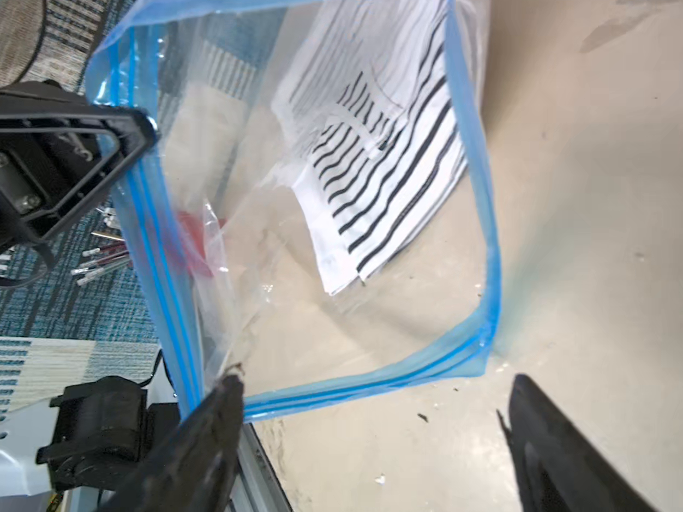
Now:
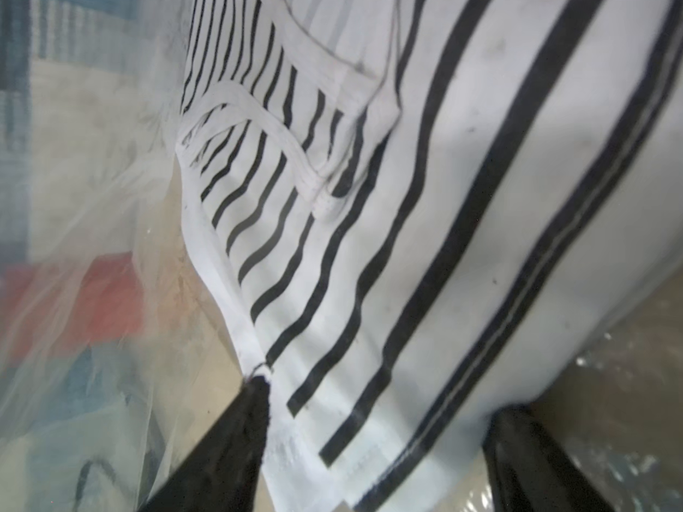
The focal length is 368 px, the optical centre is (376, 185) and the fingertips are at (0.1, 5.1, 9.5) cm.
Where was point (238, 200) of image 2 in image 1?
[329, 156]
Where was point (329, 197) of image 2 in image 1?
[377, 150]
